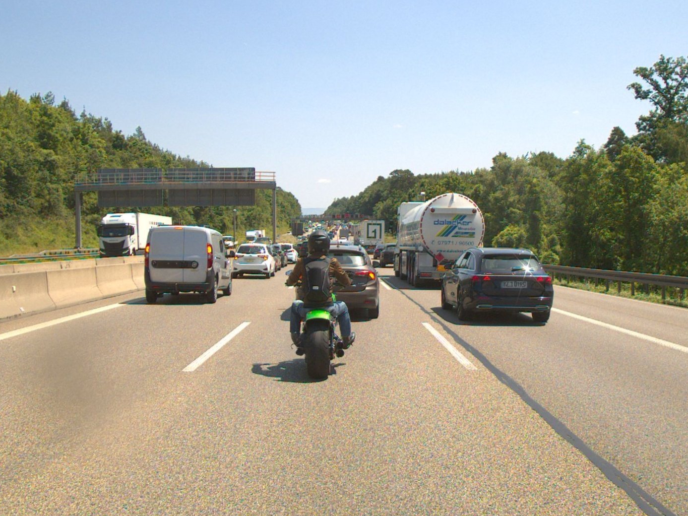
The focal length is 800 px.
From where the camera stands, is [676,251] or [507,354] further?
[676,251]

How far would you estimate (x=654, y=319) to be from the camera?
17.1 metres

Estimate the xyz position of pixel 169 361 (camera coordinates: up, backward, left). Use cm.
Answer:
(-128, -1039, 224)

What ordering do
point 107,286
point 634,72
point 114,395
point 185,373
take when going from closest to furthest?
point 114,395 → point 185,373 → point 107,286 → point 634,72

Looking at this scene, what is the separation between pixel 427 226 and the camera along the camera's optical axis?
28.9m

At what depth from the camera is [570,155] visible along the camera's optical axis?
68.0m

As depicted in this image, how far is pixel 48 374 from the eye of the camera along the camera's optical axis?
9.39 metres

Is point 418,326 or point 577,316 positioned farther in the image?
point 577,316

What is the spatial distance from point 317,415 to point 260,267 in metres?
27.9

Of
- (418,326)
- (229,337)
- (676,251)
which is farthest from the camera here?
(676,251)

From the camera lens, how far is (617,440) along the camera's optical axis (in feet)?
20.8

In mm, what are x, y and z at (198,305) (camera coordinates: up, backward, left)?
(-1099, -19338, 3492)

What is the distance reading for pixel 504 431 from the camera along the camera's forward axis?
6.61m

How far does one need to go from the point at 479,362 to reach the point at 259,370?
300 centimetres

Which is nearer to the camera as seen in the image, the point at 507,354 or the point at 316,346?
the point at 316,346

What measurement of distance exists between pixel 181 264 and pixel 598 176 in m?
47.1

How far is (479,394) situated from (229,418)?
2.67 meters

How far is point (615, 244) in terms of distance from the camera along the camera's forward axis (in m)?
71.0

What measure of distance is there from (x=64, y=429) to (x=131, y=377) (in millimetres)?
2534

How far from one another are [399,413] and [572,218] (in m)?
63.9

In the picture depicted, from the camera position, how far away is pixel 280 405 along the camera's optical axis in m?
7.63

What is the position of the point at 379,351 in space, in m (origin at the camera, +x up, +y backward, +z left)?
(-1.30, -11.68, -0.52)

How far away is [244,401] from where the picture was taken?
7.84 m
